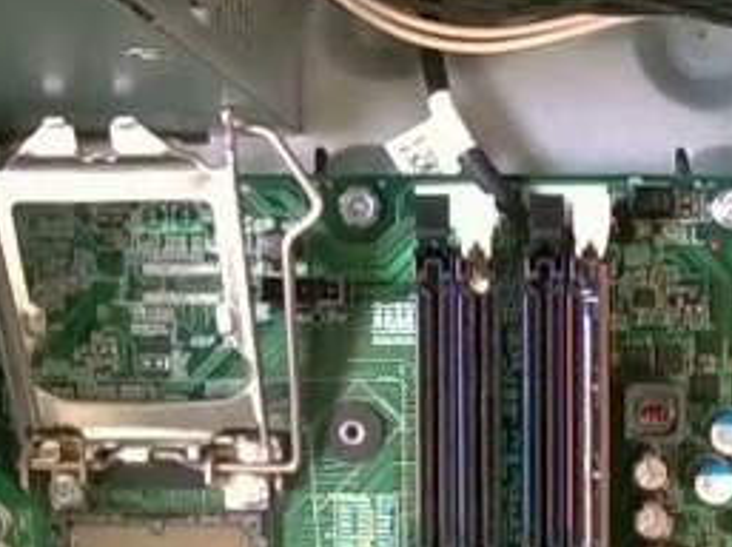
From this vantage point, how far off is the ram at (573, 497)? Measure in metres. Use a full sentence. Seen from the camera, the ram at (573, 497) lies at a depth of 0.208 meters.
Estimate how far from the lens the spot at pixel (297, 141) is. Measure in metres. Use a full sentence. Along the camera's viewing axis, the spot at pixel (297, 141) is 0.233 meters out.
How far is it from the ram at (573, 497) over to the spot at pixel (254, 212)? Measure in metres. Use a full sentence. Measured point to point, the ram at (573, 497) and the spot at pixel (254, 212) are 0.081 meters apart.
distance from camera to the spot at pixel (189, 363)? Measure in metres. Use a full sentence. In this image, the depth of the spot at pixel (189, 363) is roughly 0.225 meters.
